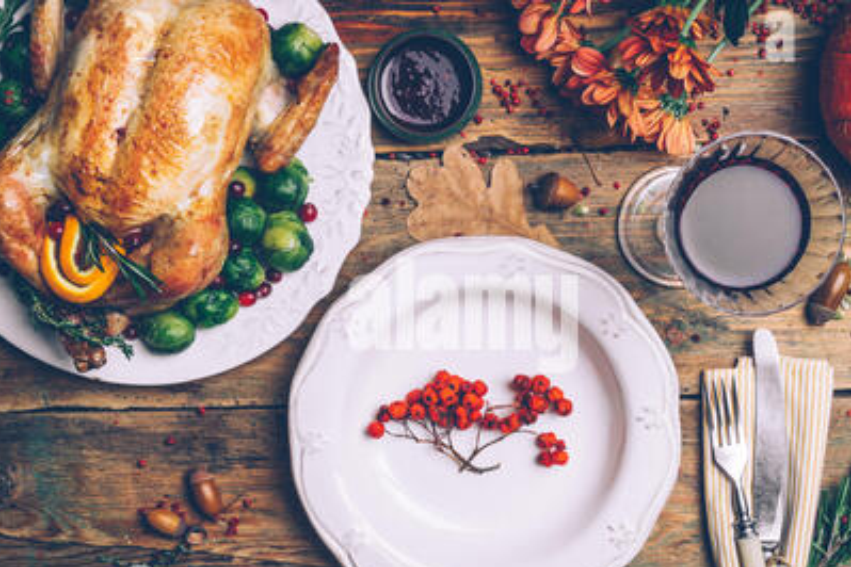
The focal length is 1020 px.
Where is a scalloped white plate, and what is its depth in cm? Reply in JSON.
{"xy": [506, 506], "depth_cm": 72.1}
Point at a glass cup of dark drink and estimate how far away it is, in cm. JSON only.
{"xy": [739, 224], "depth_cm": 64.1}
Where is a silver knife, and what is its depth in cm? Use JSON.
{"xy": [768, 444], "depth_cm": 70.2}
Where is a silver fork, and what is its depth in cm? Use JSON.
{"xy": [732, 470], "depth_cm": 70.4}
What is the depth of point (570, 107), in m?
0.714
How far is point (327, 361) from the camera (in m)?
0.685
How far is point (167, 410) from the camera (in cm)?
71.8
